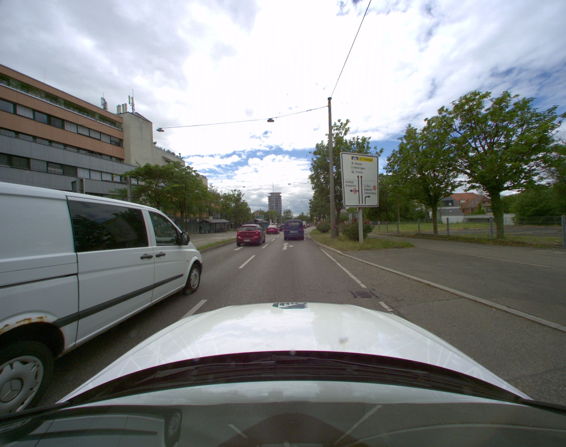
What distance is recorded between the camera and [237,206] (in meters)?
72.4

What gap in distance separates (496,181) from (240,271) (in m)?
12.5

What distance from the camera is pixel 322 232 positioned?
2851 centimetres

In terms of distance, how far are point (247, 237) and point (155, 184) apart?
2747 cm

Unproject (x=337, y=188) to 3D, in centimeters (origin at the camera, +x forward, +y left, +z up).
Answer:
(1627, -392, 255)

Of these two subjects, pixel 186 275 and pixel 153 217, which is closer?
pixel 153 217

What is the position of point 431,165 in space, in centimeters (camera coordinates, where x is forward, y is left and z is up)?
(1093, -744, 287)

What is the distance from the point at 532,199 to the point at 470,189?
32.2 meters

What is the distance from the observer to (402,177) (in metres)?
18.0

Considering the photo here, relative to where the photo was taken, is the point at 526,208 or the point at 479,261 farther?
the point at 526,208

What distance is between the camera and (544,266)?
551 centimetres

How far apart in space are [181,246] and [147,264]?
117 cm

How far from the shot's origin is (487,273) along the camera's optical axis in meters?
5.19

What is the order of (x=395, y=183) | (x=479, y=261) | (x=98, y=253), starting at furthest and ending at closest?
(x=395, y=183)
(x=479, y=261)
(x=98, y=253)

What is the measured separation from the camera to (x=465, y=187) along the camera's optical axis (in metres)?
11.4

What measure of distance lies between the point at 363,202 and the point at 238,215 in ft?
221

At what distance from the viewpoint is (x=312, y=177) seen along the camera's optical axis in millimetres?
18691

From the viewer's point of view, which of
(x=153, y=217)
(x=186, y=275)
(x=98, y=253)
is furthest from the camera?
(x=186, y=275)

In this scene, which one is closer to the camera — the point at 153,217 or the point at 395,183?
the point at 153,217

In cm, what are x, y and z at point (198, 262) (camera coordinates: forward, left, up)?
(499, 208, -93)

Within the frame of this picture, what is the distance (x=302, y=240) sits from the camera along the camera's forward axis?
19.0 meters

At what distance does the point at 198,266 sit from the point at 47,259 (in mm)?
3262

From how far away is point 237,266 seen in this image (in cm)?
766
